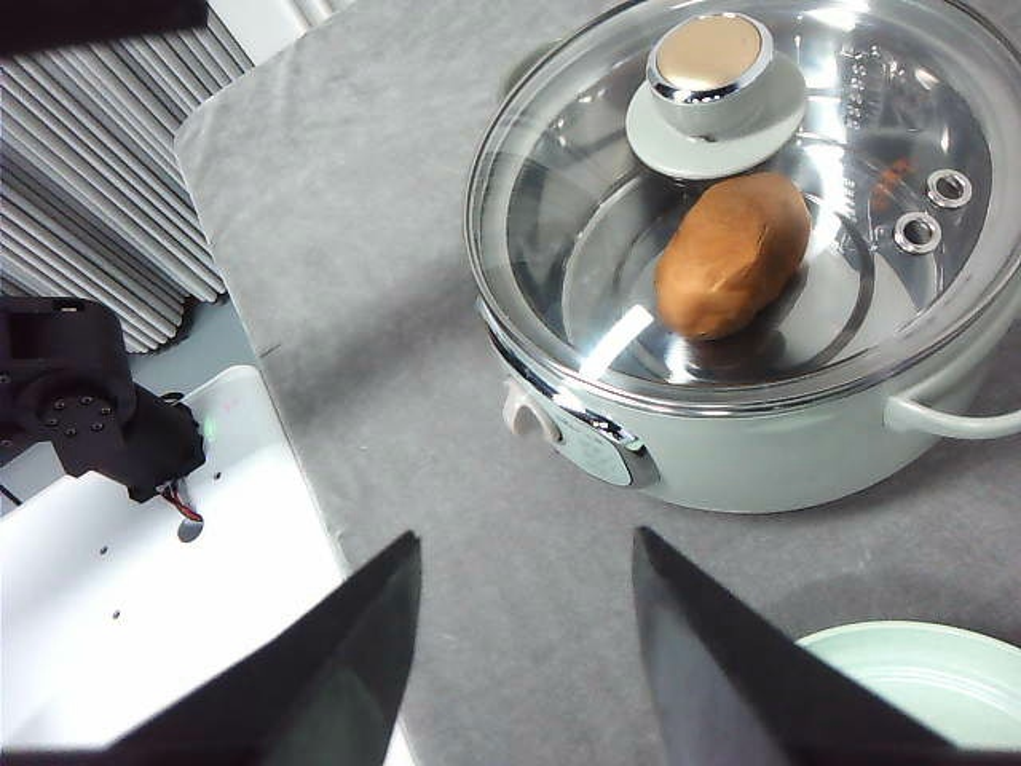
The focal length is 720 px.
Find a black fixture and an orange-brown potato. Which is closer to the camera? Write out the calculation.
Black fixture: pixel (96, 414), depth ≈ 41.5 cm
Orange-brown potato: pixel (734, 252), depth ≈ 33.4 cm
Comparison: 33.4 < 41.5
Answer: orange-brown potato
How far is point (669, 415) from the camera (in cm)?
27.8
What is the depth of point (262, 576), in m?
0.448
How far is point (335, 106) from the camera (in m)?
0.645
